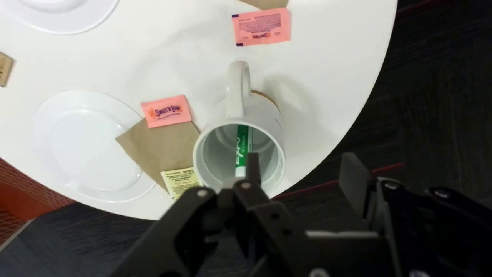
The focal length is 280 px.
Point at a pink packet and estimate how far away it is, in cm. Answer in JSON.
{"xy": [262, 27], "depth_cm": 31.1}
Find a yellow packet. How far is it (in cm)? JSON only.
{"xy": [180, 178], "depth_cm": 41.5}
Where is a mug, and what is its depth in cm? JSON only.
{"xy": [246, 109], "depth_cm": 26.9}
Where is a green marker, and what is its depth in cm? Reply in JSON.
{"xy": [246, 143], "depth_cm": 30.1}
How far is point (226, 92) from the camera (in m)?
0.252
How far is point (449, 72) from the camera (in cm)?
101.4
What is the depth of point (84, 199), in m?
0.456
